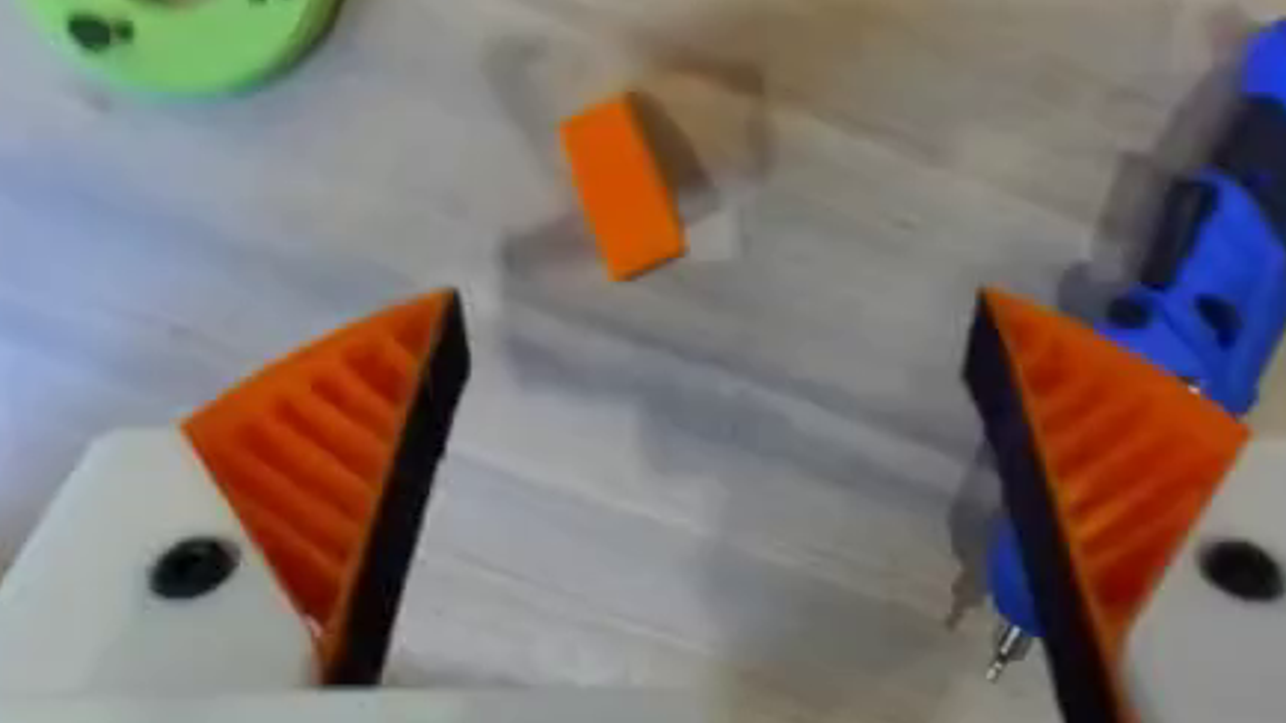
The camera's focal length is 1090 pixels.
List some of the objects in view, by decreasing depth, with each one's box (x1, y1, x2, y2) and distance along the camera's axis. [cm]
- black plastic part: [1138, 178, 1218, 290], 33.0 cm
- orange rectangular block: [560, 95, 684, 281], 27.3 cm

